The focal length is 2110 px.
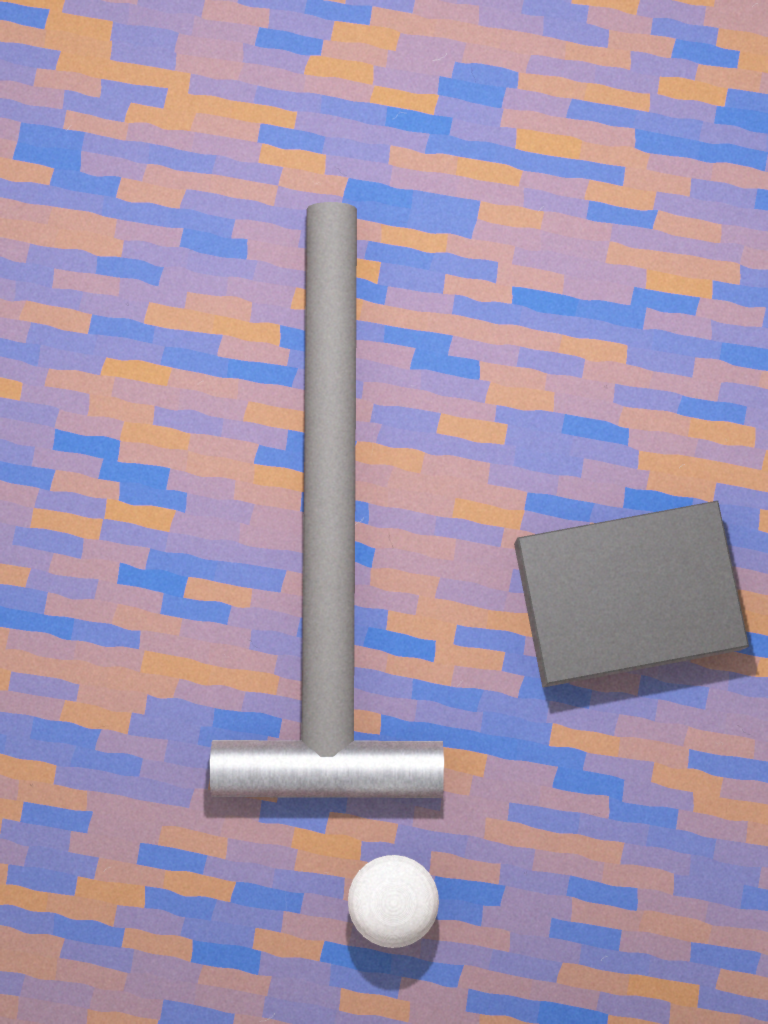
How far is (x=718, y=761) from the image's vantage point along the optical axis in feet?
3.345

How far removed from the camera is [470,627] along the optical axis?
1.029m

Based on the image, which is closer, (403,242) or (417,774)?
(417,774)

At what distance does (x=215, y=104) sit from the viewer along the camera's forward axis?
3.498 ft

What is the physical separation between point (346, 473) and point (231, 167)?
0.563 ft

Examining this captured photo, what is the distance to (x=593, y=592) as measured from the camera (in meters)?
1.004

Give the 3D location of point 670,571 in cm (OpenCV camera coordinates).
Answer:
(13.7, 2.8, 100.6)

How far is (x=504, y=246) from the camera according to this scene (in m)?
1.056

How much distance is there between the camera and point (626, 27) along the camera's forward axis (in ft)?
3.517

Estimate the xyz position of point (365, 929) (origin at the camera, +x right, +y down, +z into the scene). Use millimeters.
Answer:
(-9, 193, 976)

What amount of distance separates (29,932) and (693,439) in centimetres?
40.2

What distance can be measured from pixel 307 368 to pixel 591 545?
163 mm

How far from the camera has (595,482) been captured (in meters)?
1.039

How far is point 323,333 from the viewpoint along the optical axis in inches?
40.30

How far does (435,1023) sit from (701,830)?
0.157m
